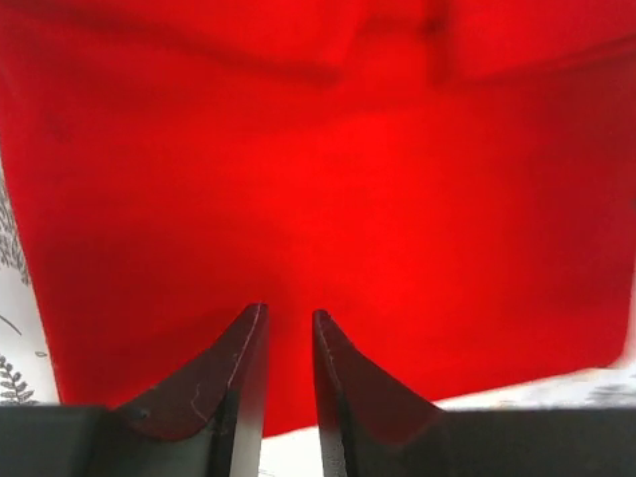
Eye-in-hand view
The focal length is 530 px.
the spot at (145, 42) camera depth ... 0.130 meters
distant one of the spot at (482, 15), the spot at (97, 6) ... the spot at (482, 15)
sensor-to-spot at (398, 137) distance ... 0.164 meters
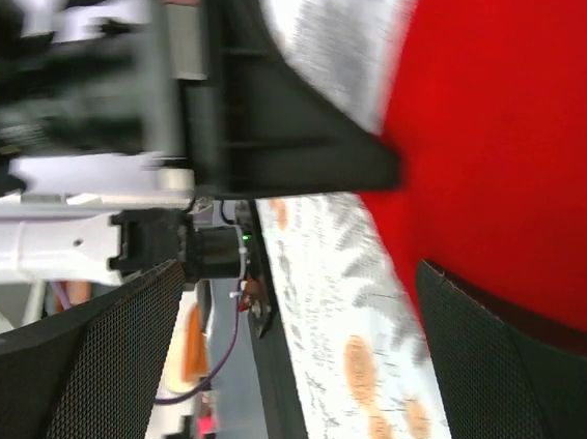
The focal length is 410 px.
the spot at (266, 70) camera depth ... 0.172 meters
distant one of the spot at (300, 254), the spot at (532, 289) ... the spot at (300, 254)
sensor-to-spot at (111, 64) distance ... 0.178 meters
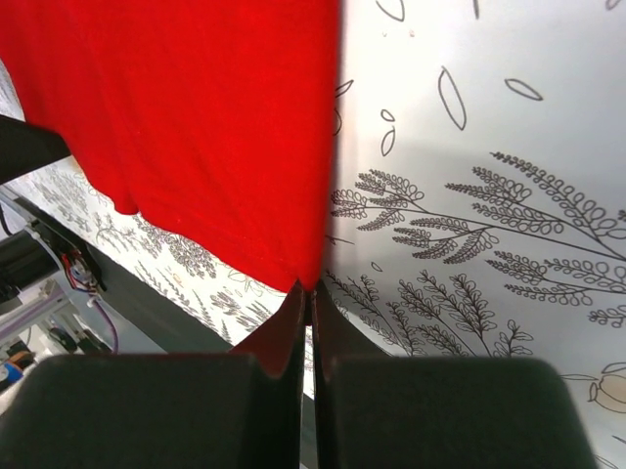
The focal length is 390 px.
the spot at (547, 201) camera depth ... 0.080 meters
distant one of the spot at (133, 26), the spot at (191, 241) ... the spot at (191, 241)
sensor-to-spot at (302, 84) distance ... 0.099 meters
